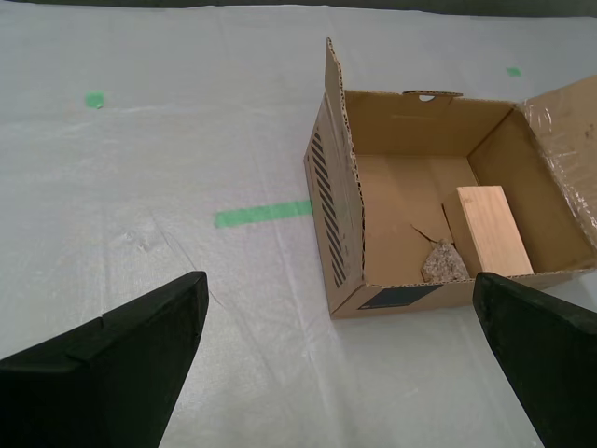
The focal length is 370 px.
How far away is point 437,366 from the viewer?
0.363m

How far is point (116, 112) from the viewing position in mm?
427

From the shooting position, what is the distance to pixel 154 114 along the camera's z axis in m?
0.436

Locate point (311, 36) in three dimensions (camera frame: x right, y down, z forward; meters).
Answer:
(0.008, -0.293, 0.560)

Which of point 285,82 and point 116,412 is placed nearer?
point 116,412

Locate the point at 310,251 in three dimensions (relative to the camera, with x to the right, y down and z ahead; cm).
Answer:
(0.5, 2.6, 39.4)

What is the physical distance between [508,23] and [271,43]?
1.587ft

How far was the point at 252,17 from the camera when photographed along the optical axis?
1.818ft

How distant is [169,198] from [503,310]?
36.1 centimetres

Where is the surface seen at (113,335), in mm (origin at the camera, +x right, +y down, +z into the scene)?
(-35, 20, 66)

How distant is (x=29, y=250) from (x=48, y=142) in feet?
0.420

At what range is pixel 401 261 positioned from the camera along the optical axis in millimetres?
404

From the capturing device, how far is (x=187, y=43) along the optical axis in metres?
0.503

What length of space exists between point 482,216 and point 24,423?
1.400ft

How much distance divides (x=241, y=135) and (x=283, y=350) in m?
0.257

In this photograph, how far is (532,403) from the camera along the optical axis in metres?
0.082

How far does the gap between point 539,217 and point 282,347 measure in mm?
302

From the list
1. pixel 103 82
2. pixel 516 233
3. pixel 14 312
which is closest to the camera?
pixel 14 312

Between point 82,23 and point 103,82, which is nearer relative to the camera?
point 103,82

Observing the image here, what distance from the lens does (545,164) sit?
0.375 meters

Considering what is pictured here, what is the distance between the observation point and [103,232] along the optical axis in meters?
0.359

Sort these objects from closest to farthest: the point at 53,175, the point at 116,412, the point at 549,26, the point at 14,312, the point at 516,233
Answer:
the point at 116,412 → the point at 14,312 → the point at 53,175 → the point at 516,233 → the point at 549,26

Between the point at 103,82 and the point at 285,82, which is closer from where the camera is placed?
the point at 103,82
